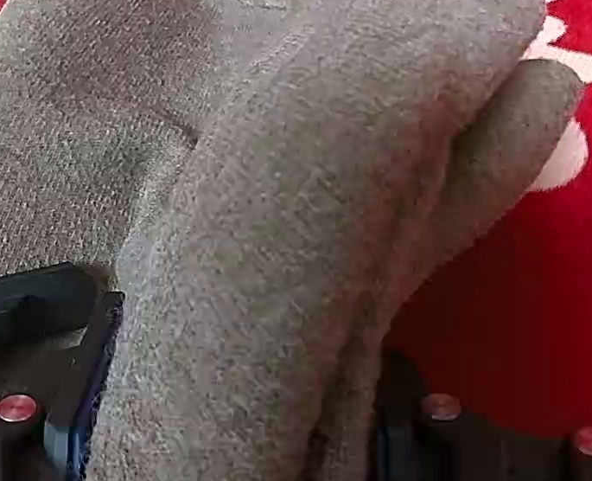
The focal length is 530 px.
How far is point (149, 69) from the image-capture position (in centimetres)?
16.5

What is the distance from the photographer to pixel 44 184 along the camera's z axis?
140 mm

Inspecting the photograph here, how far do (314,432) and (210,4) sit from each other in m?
0.166

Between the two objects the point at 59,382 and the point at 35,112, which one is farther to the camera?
the point at 35,112

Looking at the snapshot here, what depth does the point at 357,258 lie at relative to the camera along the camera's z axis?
0.285 feet

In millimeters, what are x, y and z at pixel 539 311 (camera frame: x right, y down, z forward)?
(83, 26, 166)

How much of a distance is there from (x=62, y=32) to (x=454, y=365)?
0.567 feet

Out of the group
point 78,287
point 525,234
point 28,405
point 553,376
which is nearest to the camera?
point 28,405

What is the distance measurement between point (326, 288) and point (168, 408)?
0.031 metres

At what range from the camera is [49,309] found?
12.6 centimetres

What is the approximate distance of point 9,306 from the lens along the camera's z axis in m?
0.117

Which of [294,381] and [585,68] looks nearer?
[294,381]

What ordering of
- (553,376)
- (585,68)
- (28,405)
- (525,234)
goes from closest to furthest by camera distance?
(28,405)
(553,376)
(525,234)
(585,68)

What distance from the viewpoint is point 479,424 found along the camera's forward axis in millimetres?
80

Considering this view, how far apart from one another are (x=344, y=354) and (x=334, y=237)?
1.9 cm

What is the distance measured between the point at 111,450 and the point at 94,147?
0.333ft

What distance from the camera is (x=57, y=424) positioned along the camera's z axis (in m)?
0.074

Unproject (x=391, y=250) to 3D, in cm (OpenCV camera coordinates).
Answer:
(1.7, 0.2, 9.3)

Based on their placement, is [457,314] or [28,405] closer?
[28,405]

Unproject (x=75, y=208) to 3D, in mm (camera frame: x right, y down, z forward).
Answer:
(-62, -8, 139)

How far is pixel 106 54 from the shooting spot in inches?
6.38

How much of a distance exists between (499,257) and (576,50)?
13.1cm

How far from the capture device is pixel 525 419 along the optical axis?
0.150 meters
